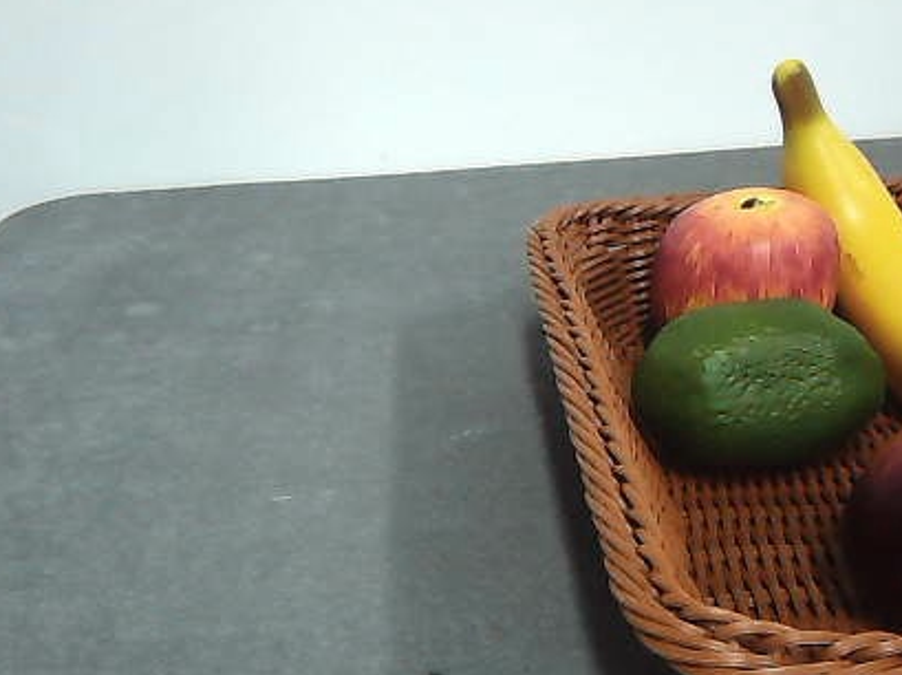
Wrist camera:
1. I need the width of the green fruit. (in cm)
For the green fruit, the width is 5.4 centimeters.
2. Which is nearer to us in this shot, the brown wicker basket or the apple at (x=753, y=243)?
Measured from the camera, the closer of the brown wicker basket and the apple at (x=753, y=243) is the brown wicker basket.
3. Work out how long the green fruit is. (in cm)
Based on the photo, the length of the green fruit is estimated at 8.0 centimeters.
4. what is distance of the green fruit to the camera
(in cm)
Measured from the camera, the green fruit is 31.6 centimeters away.
